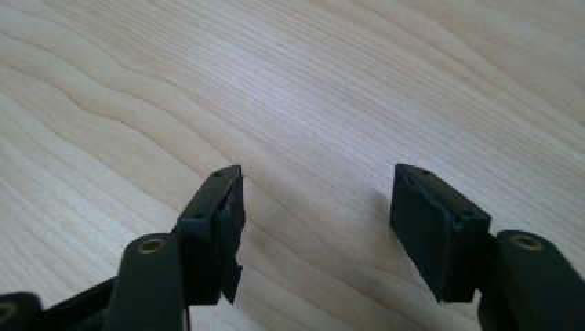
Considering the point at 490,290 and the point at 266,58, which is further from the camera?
the point at 266,58

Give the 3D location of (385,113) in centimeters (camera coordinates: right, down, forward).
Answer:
(4.0, -2.2, 12.7)

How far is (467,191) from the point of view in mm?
114

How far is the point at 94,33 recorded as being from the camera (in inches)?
5.93

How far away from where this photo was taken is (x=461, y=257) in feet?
0.219

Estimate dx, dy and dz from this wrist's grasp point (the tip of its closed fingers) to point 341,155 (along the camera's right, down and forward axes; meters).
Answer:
(0.011, -0.013, 0.009)

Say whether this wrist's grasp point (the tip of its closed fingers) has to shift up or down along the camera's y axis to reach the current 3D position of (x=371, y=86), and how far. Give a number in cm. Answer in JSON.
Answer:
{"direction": "up", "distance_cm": 4.3}

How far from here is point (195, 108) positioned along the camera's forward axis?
133mm

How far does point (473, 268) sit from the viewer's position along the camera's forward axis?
6.8 centimetres

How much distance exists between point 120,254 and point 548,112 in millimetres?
180

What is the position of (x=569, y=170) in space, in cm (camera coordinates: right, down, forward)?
(10.7, 0.2, 11.4)

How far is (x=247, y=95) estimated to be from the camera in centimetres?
13.4

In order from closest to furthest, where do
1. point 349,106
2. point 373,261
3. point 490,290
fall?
point 490,290 < point 373,261 < point 349,106

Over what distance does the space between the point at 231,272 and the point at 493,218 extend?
0.097m

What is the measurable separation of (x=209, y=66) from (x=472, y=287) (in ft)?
0.429

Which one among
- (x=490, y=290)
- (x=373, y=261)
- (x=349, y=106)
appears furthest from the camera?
(x=349, y=106)

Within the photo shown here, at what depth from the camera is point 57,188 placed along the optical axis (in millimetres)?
125

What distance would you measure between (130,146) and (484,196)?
0.477 ft

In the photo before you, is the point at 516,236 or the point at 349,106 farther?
the point at 349,106

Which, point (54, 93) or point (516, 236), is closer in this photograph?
point (516, 236)

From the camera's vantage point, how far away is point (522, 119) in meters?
0.122

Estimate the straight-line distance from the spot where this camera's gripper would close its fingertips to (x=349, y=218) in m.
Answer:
0.018

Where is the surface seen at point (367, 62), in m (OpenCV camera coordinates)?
(0.035, -0.047, 0.135)

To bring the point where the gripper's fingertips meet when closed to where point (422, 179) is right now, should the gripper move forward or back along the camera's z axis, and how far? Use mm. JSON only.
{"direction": "back", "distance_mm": 31}

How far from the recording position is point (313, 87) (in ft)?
0.435

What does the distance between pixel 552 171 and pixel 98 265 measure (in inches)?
7.01
